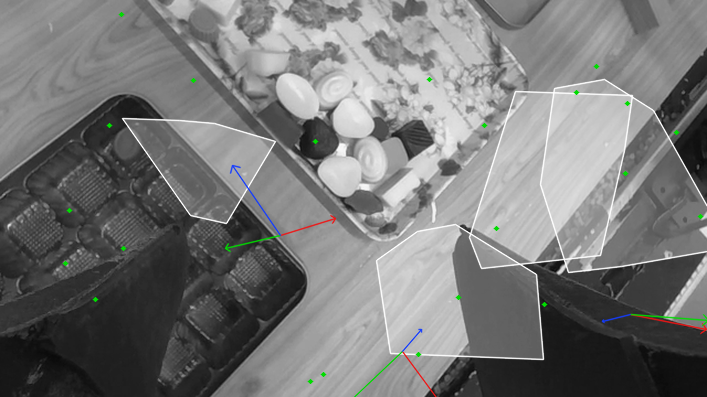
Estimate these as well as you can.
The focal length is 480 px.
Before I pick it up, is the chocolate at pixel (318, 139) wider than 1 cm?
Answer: yes
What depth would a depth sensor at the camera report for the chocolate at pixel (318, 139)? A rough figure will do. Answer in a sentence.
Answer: The chocolate at pixel (318, 139) sits 37 cm from the camera.
